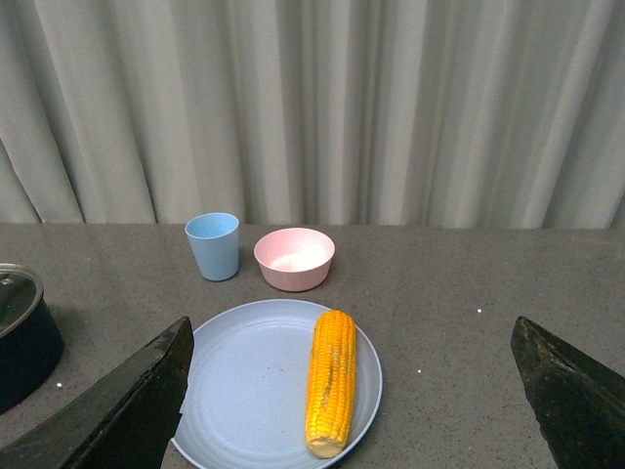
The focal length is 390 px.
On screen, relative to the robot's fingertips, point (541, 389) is lower.
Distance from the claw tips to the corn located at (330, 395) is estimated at 11.3 in.
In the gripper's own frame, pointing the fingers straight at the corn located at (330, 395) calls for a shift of 0.3 in right and 9.3 in down.
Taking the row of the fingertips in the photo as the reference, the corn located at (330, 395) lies below it.
